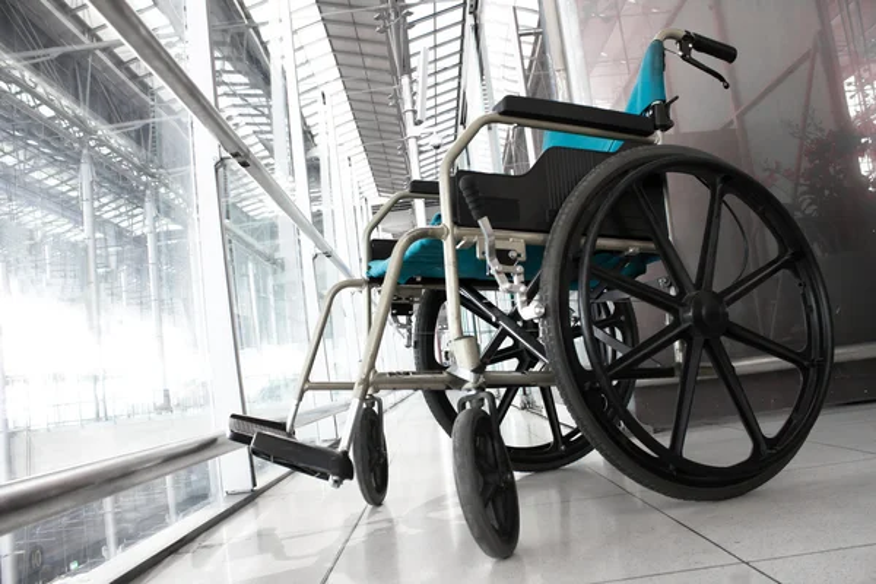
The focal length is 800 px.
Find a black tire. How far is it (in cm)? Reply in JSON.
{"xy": [695, 330], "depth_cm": 126.3}
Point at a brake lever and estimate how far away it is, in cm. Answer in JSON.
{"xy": [698, 64], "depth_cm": 153.1}
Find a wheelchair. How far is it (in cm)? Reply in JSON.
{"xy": [571, 310], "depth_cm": 134.3}
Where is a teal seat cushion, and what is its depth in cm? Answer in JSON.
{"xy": [476, 269], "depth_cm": 149.5}
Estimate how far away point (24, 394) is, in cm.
106.6
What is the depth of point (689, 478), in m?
1.186
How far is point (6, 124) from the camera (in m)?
1.069
